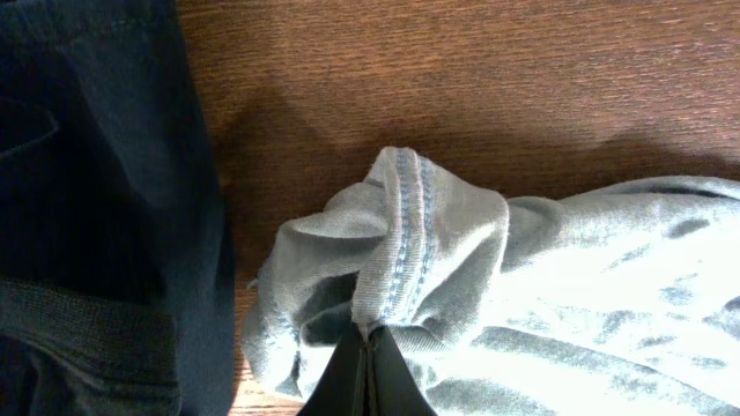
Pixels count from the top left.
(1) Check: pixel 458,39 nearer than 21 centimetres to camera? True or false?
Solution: true
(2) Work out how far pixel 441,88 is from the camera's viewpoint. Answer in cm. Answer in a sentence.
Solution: The depth of pixel 441,88 is 12.1 centimetres.
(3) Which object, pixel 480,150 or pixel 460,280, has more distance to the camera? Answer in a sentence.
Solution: Ranking pixel 480,150 and pixel 460,280 by depth, the farther comes out as pixel 480,150.
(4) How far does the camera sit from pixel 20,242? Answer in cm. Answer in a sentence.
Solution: The distance from the camera to pixel 20,242 is 10.4 centimetres.
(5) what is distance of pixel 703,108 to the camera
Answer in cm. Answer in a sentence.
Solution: The depth of pixel 703,108 is 11.6 centimetres.
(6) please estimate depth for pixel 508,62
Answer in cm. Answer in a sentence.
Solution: Pixel 508,62 appears at a camera distance of 11.7 centimetres.
